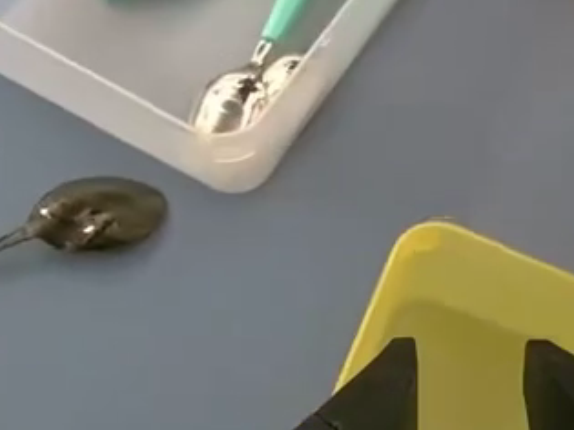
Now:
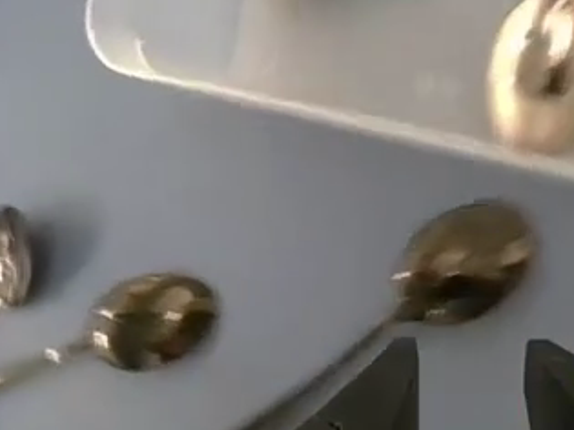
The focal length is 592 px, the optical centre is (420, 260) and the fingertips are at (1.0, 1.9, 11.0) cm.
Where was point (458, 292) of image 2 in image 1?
[89, 227]
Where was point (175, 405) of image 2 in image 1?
out of view
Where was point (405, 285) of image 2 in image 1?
[47, 212]
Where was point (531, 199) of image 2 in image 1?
[174, 187]
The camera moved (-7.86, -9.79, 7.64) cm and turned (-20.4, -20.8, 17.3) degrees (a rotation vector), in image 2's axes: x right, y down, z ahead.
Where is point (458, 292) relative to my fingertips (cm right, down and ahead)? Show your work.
Match in image 1: (89, 227)
Lens distortion: small
Without the rotation = (89, 227) rotated by (20.4, 20.8, -17.3) degrees = (295, 87)
Disparity in y = 87 − 292 = -205 px
Pixels from centre = 87 − 260 = -173 px
Depth = (focal length × move down − pixels from centre × move ahead) ÷ disparity = (592 × (-9.79) − (-173) × 7.64) ÷ (-205) = (-5795.68 − (-1321.72)) ÷ (-205) = -4473.96 ÷ (-205) = 21.8 cm
Right of the camera = (x − centre x) × depth ÷ focal length = (458 − 420) × 21.8 ÷ 592 = 1.4 cm
Down from the camera = (y − centre y) × depth ÷ focal length = (292 − 260) × 21.8 ÷ 592 = 1.2 cm
From the fingertips = (right, down, depth) − fingertips = (1.4, 1.2, 21.8) − (1.0, 1.9, 11.0) = (0.4, -0.7, 10.8) cm
Would closing now pinch that exact spot? no
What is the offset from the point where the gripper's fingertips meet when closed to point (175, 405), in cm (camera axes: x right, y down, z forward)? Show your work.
Match in image 1: out of view, so can't triangulate
Depth ≈ 25.7 cm
Right of the camera = (x − centre x) × depth ÷ focal length = (175 − 420) × 25.7 ÷ 592 = -10.6 cm
Down from the camera = (y − centre y) × depth ÷ focal length = (405 − 260) × 25.7 ÷ 592 = 6.3 cm
From the fingertips = (right, down, depth) − fingertips = (-10.6, 6.3, 25.7) − (1.0, 1.9, 11.0) = (-11.6, 4.4, 14.7) cm
Would closing now pinch that exact spot? no
